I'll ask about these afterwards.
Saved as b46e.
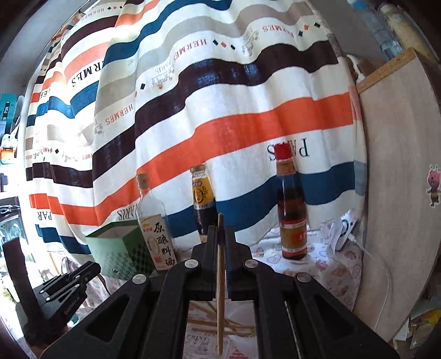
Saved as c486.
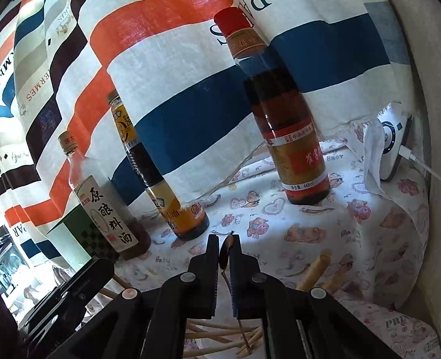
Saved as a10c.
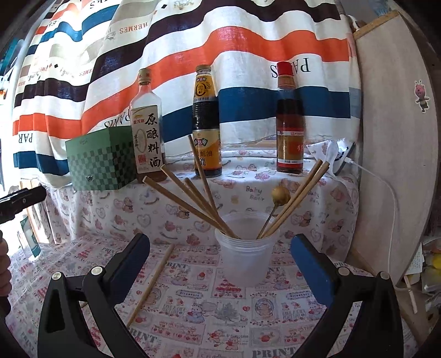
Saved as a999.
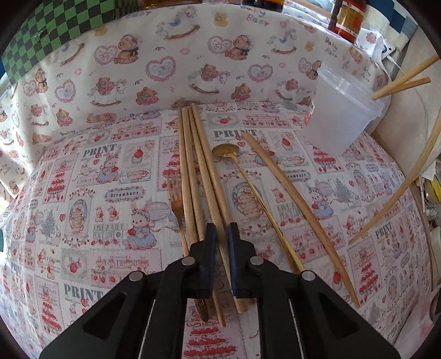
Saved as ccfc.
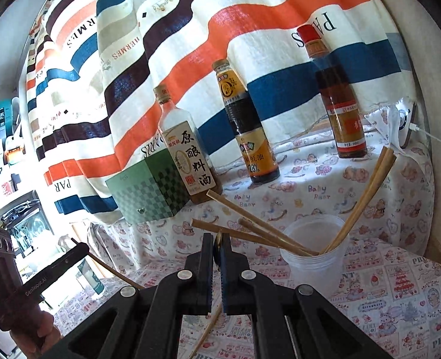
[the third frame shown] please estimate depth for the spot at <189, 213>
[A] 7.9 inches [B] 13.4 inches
B
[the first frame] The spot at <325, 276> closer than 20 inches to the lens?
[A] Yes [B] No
A
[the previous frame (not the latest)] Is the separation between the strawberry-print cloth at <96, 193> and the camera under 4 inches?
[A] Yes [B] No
B
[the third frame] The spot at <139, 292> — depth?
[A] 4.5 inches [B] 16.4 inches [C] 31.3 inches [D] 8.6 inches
D
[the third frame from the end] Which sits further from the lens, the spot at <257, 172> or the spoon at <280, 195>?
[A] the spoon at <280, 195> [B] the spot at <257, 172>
B
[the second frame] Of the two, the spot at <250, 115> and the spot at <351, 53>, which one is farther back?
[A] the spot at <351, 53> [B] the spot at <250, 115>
B
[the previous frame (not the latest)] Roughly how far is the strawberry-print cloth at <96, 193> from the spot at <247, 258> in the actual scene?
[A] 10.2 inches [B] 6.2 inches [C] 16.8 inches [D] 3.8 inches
B
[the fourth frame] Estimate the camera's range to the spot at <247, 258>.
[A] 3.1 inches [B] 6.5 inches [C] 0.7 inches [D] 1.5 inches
A
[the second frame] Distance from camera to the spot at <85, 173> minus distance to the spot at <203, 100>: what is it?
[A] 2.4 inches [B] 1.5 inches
A
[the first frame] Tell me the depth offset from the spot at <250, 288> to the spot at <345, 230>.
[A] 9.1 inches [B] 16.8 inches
A
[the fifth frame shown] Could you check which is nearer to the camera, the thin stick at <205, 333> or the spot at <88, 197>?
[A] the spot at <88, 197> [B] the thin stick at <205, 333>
B
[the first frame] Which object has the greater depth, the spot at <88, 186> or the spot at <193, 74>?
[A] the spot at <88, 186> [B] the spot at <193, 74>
A
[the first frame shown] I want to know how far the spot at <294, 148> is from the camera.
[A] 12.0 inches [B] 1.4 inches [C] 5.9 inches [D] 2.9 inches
A
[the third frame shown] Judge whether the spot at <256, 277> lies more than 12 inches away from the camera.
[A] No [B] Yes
A
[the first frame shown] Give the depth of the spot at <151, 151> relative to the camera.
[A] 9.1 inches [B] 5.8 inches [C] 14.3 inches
C
